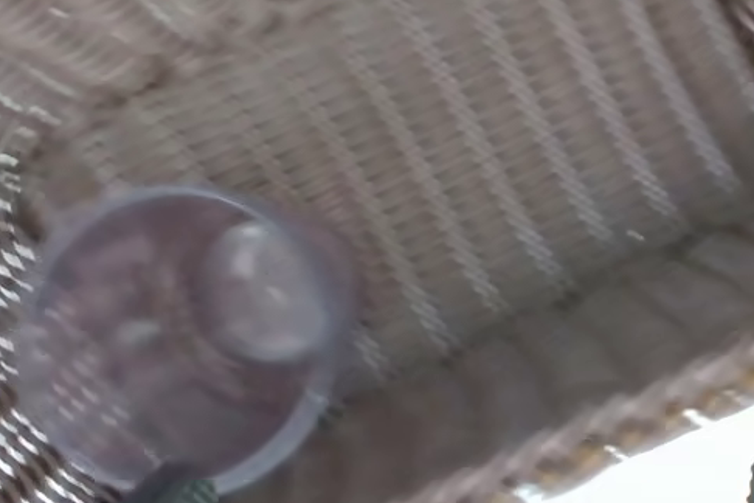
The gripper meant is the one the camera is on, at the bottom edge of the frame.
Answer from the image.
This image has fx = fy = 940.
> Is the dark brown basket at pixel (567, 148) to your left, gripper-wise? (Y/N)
N.
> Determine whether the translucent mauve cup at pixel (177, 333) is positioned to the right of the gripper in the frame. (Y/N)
N.
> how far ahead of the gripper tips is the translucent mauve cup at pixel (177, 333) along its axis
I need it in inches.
6.5
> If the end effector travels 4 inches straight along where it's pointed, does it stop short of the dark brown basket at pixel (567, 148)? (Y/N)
Y.
